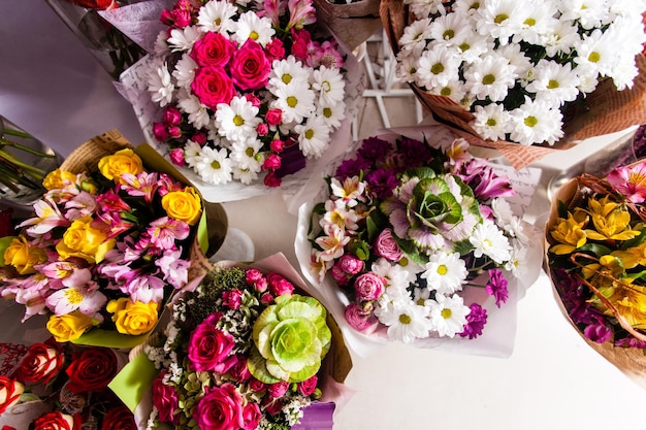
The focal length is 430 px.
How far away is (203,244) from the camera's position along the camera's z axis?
0.80 meters

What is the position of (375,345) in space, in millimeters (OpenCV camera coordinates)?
(92, 232, 769)

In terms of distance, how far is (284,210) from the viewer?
1122mm

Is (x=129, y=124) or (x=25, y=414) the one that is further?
(x=129, y=124)

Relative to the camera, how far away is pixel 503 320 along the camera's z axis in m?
0.76

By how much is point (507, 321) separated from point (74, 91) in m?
1.10

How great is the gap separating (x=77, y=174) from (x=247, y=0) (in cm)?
45

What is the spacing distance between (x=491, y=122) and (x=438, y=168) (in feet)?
0.41

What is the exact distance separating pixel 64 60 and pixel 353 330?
944 mm

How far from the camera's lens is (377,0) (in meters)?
0.76

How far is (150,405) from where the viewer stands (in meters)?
0.75

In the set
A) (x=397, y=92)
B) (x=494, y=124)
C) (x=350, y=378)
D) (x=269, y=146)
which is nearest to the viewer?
(x=494, y=124)

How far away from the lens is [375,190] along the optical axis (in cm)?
75

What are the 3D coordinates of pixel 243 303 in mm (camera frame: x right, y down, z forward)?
(-133, 147, 721)

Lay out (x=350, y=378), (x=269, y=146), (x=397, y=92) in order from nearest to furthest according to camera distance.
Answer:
(x=269, y=146) < (x=350, y=378) < (x=397, y=92)

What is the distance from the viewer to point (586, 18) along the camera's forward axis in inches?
25.5

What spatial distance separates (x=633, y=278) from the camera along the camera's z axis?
0.70m

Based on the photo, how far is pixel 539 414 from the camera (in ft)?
3.14

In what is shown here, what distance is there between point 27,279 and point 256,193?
42 centimetres

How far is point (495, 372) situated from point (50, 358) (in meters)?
0.91

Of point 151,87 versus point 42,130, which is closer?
point 151,87

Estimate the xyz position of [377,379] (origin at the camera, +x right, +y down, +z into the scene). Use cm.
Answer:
(12, 37, 98)

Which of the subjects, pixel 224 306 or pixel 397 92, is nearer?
pixel 224 306
